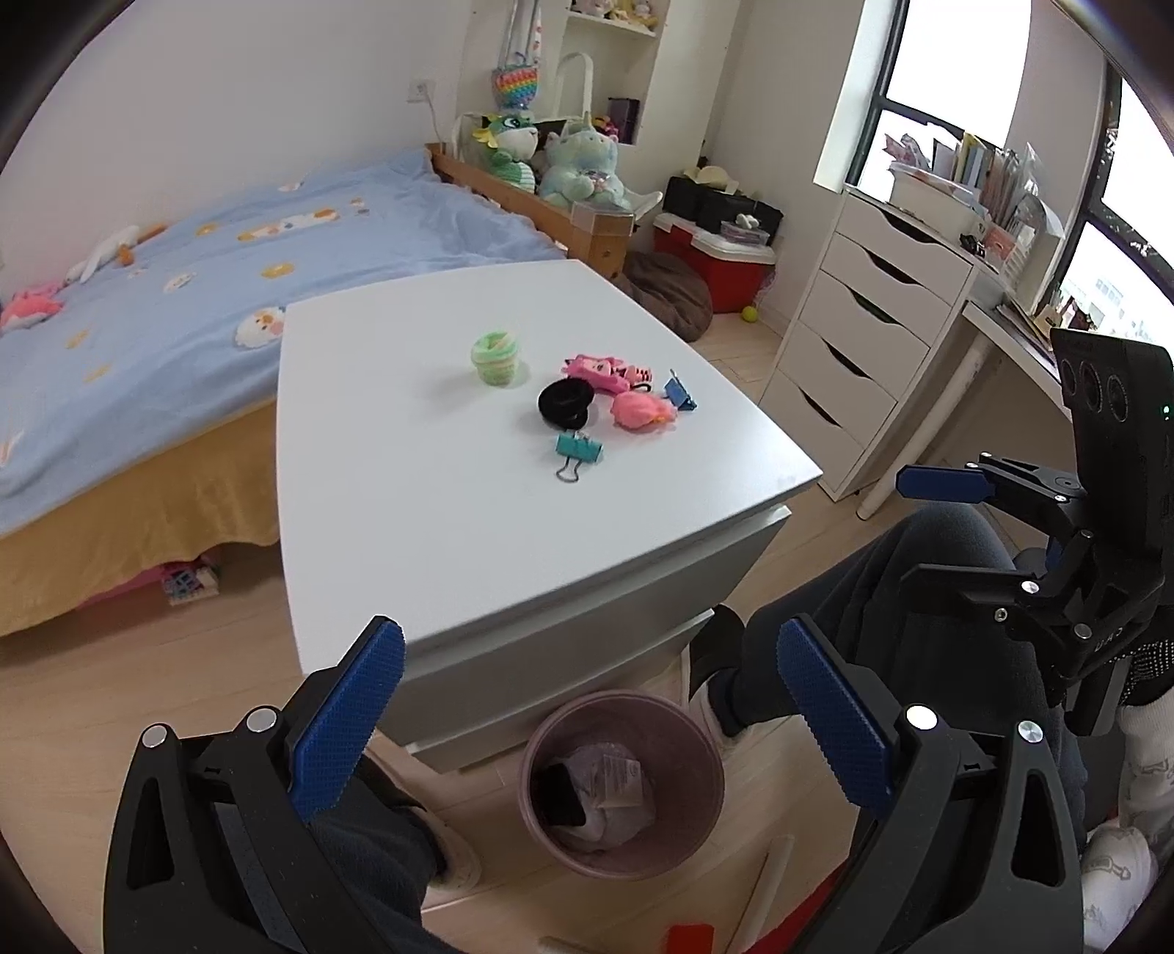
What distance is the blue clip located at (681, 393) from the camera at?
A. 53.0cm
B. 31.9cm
B.
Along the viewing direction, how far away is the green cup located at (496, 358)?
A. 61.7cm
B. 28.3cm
B.
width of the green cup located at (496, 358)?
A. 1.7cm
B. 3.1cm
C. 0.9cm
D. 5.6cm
B.
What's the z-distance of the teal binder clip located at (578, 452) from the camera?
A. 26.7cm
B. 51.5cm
A.
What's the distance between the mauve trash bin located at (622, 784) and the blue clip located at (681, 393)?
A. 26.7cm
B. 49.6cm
B.
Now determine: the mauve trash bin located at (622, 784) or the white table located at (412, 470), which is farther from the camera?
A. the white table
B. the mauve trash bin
B.
